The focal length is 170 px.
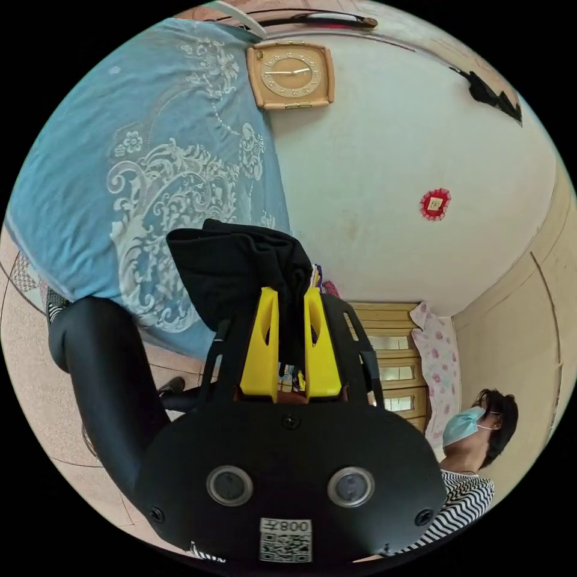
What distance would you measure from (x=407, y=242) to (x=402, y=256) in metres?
0.171

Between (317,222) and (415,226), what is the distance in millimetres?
753

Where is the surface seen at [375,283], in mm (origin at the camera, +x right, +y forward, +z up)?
(910, 1714, 115)

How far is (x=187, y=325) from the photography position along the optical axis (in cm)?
29.8

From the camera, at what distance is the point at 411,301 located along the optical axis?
6.338 feet

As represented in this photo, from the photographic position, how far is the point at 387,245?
1.224 m

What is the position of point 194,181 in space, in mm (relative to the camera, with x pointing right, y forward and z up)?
(-204, 271, 235)

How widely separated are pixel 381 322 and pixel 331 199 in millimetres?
1575

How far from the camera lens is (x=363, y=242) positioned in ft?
4.085

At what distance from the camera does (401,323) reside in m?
1.840

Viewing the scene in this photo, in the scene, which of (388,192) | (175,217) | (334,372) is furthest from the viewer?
(388,192)

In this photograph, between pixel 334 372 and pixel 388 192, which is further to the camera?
pixel 388 192

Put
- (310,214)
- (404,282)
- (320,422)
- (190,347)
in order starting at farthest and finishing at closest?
(404,282), (310,214), (190,347), (320,422)

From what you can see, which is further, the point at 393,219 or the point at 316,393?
the point at 393,219

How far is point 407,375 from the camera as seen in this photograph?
160.0cm

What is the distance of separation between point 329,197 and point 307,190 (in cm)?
14.5

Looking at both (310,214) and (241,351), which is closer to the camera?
(241,351)

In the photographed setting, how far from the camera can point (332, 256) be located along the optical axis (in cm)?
143.8

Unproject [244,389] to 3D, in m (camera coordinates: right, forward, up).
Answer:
(-0.020, 0.062, -0.039)

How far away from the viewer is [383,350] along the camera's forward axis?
1.775 metres

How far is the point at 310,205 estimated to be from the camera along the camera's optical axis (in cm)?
102.9

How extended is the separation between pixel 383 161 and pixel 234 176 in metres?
0.830

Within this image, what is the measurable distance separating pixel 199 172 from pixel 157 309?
0.959 feet
